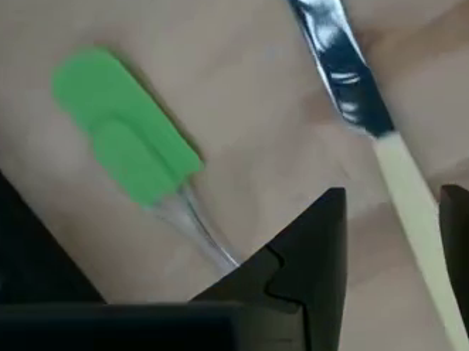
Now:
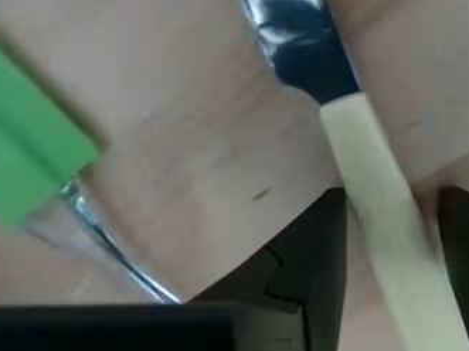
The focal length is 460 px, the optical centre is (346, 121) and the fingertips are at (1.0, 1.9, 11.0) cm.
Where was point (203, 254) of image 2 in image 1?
[257, 236]
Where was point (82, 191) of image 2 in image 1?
[187, 190]
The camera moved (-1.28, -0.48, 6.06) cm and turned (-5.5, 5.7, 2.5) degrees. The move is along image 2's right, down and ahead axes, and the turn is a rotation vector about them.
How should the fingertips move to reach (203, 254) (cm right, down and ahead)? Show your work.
Same point in image 1: (257, 236)
Lens distortion: small
Without the rotation = (257, 236) rotated by (5.5, -5.7, -2.5) degrees = (215, 197)
Shift in y = 197 - 254 = -57 px
Pixels from centre = 197 - 121 = 76 px
Depth = (focal length × move down - pixels from centre × move ahead) / shift = (460 × (-0.48) - 76 × 6.06) / (-57) = (-220.8 - 460.56) / (-57) = -681.36 / (-57) = 12.0 cm
Right of the camera = (x - centre x) × depth / focal length = (203 - 346) × 12.0 / 460 = -3.7 cm
Down from the camera = (y - centre y) × depth / focal length = (254 - 121) × 12.0 / 460 = 3.5 cm
Offset = (right, down, depth) - fingertips = (-3.7, 3.5, 12.0) - (1.0, 1.9, 11.0) = (-4.7, 1.6, 1.0) cm
Between the fingers? no
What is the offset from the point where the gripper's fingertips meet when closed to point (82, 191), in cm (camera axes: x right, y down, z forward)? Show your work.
Same point in image 1: (187, 190)
Lens distortion: small
Without the rotation = (187, 190) rotated by (5.5, -5.7, -2.5) degrees = (138, 155)
Shift in x = 138 - 82 = 56 px
Pixels from centre = 138 - 346 = -208 px
Depth = (focal length × move right - pixels from centre × move ahead) / shift = (460 × (-1.28) - (-208) × 6.06) / 56 = (-588.8 - (-1260.48)) / 56 = 671.68 / 56 = 12.0 cm
Right of the camera = (x - centre x) × depth / focal length = (82 - 346) × 12.0 / 460 = -6.9 cm
Down from the camera = (y - centre y) × depth / focal length = (191 - 121) × 12.0 / 460 = 1.8 cm
Offset = (right, down, depth) - fingertips = (-6.9, 1.8, 12.0) - (1.0, 1.9, 11.0) = (-7.9, -0.1, 1.0) cm
Between the fingers? no
